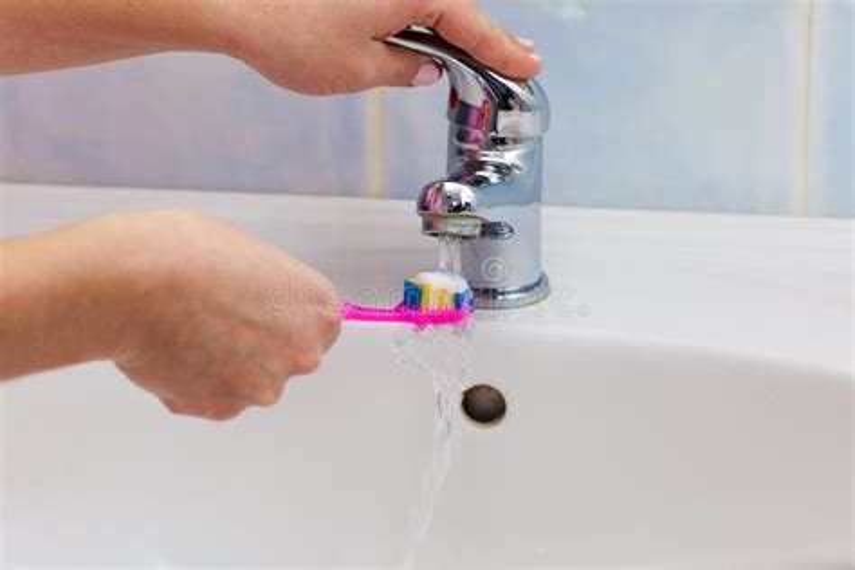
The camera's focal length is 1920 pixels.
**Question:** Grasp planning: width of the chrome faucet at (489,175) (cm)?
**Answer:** 5.5 cm.

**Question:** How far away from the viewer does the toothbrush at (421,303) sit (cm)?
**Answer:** 90.0 cm.

